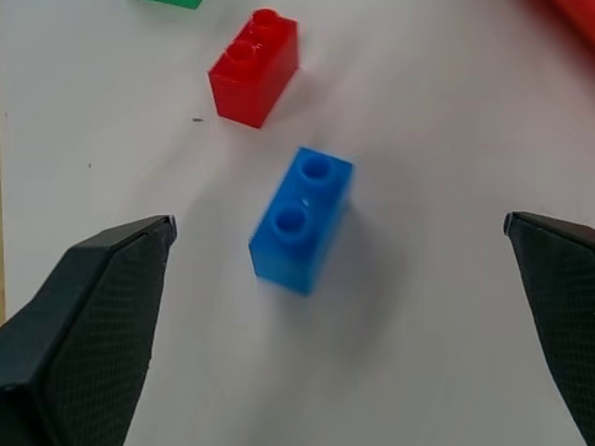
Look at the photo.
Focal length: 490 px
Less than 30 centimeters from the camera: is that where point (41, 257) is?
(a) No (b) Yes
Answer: b
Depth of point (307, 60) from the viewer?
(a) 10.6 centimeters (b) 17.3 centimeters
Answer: b
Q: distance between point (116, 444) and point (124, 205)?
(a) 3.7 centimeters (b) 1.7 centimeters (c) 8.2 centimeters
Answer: c
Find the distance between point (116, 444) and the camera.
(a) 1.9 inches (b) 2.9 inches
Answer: b
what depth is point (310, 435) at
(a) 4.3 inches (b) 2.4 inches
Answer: a
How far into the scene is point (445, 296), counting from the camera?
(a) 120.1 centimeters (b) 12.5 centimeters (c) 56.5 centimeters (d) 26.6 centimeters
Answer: b
